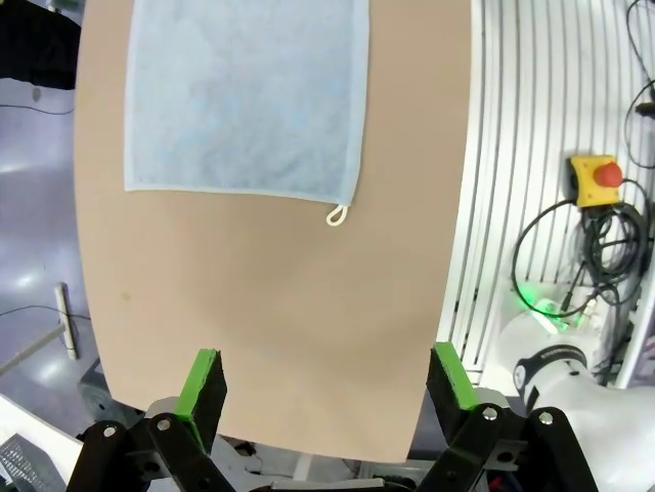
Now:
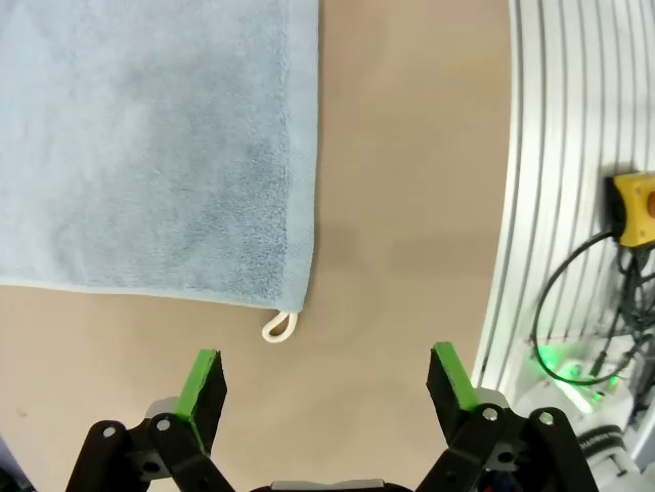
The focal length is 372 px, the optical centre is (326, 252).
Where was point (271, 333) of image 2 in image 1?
[331, 219]
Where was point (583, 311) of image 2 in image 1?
[555, 262]
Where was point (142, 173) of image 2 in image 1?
[270, 125]
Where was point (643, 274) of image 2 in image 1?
[605, 238]
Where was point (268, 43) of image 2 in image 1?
[342, 65]
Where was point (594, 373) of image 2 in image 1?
[563, 309]
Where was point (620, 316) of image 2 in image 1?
[585, 267]
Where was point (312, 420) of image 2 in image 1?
[349, 284]
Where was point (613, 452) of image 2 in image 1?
[569, 360]
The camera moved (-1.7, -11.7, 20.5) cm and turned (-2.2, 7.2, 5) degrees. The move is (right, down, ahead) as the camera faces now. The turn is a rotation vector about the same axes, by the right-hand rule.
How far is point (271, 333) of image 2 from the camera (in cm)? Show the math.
Same point in image 1: (331, 219)
Lens distortion: small
Corrected for the turn = (331, 219) rotated by (2.2, -7.2, -5) degrees = (280, 206)
Disparity in y = 206 - 333 = -127 px
Pixels from centre = 206 - 252 = -46 px
Depth = (focal length * move down - pixels from centre * move ahead) / disparity = (372 * (-11.7) - (-46) * 20.5) / (-127) = (-4352.4 - (-943)) / (-127) = -3409.4 / (-127) = 26.8 cm
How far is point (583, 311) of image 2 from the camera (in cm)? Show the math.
Same point in image 1: (555, 262)
Lens distortion: too large to triangulate
Depth ~ 40.6 cm
